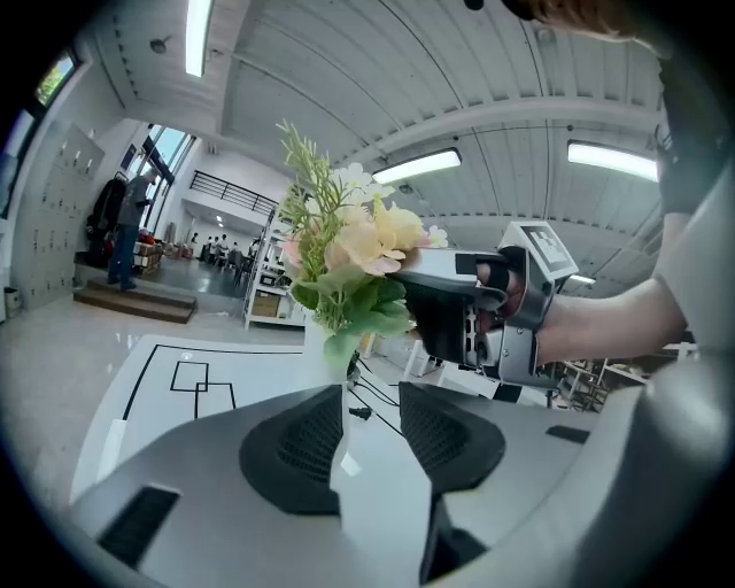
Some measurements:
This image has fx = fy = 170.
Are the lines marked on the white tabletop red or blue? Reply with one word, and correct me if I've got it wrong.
Black

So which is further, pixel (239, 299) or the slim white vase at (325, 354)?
pixel (239, 299)

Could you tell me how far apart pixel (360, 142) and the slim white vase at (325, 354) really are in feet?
~8.8 feet

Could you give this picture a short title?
Gripper Before a Floral Arrangement

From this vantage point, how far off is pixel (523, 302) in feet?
~0.3 feet

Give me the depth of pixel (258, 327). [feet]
~7.8 feet

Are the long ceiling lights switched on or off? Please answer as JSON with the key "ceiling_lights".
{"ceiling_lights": "on"}

